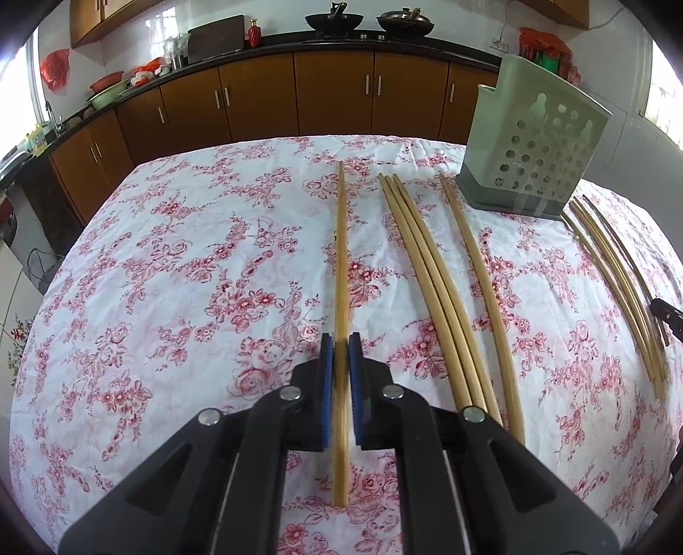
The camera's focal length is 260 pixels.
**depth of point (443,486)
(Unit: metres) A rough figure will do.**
0.04 metres

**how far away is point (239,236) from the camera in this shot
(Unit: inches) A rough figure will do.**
7 inches

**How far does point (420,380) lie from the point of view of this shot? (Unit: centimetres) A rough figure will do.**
12 centimetres

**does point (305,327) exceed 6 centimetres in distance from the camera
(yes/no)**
yes

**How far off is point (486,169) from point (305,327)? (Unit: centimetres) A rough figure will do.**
18 centimetres

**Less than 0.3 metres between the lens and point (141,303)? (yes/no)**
yes

